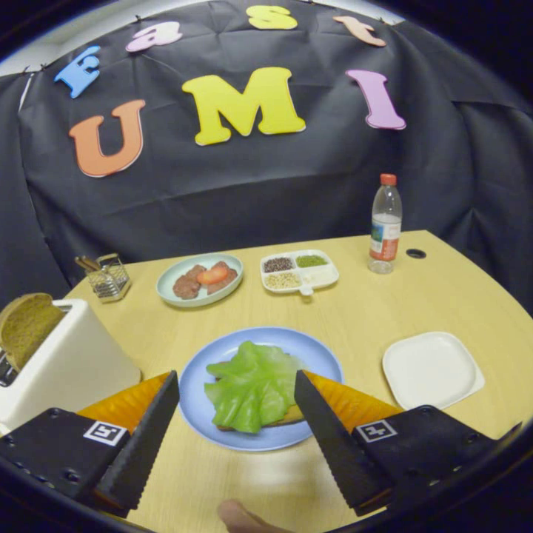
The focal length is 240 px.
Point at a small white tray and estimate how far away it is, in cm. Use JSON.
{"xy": [317, 276], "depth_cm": 48.3}
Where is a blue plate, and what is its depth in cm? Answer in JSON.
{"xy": [277, 437], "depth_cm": 19.2}
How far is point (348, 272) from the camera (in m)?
0.495
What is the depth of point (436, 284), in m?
0.382
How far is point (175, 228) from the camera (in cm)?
79.2
